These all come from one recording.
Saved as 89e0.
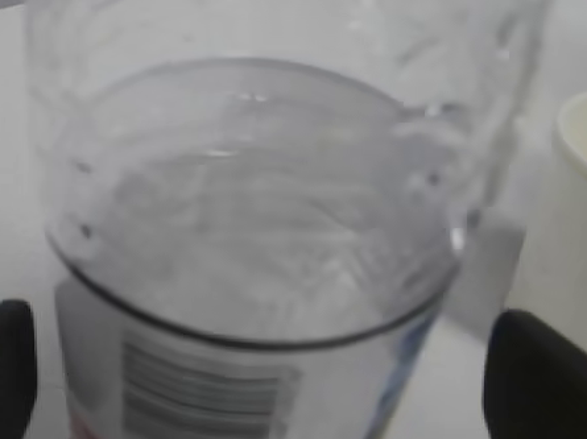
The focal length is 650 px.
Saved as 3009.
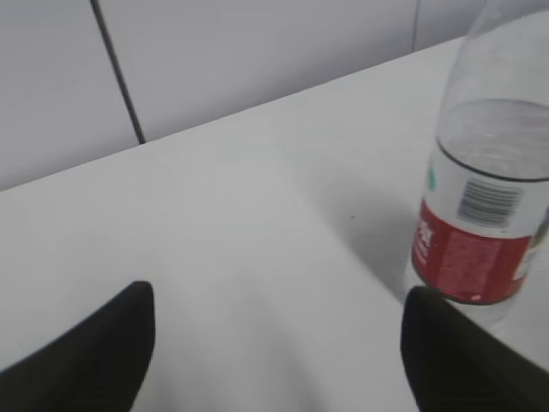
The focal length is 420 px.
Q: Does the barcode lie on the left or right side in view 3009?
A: right
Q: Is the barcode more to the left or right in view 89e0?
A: left
